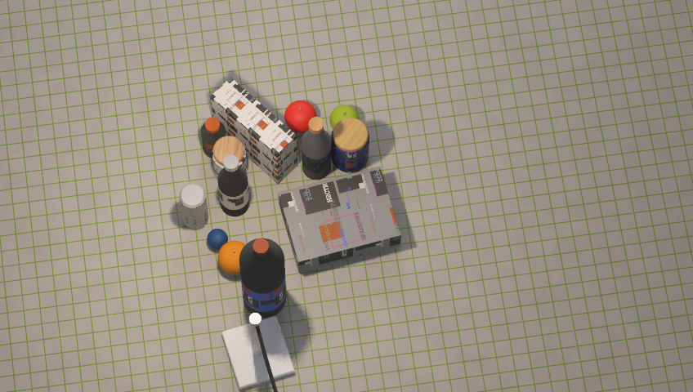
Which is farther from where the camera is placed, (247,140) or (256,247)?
(247,140)

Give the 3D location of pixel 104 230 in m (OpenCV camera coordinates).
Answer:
(-0.495, 0.071, 4.904)

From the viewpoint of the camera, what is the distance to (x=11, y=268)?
4.874m

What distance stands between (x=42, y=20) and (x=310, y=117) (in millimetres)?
619

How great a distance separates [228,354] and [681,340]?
91.3 centimetres

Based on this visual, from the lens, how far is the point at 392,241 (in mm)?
4857

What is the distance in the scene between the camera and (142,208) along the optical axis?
16.148 ft

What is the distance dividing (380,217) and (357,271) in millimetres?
122

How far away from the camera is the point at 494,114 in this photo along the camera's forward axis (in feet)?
16.414

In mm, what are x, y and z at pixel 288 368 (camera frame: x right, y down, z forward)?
(-117, 345, 4788)

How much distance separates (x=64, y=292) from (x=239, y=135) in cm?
47.8

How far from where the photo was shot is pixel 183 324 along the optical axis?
4.834 m

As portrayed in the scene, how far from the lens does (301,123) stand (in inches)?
194.31

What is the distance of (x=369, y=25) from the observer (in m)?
5.073

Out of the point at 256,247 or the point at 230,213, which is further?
the point at 230,213

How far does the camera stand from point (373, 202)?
4861mm
